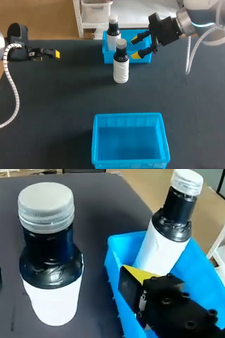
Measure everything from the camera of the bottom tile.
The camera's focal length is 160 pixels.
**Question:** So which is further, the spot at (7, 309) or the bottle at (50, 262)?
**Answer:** The spot at (7, 309).

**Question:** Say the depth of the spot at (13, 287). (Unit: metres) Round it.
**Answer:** Around 0.24 metres.

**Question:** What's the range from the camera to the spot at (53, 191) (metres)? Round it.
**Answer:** Around 0.10 metres.

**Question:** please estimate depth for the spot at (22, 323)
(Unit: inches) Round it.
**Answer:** Around 8 inches.

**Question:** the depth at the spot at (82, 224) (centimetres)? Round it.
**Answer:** Around 39 centimetres.

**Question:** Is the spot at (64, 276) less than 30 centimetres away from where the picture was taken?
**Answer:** Yes.

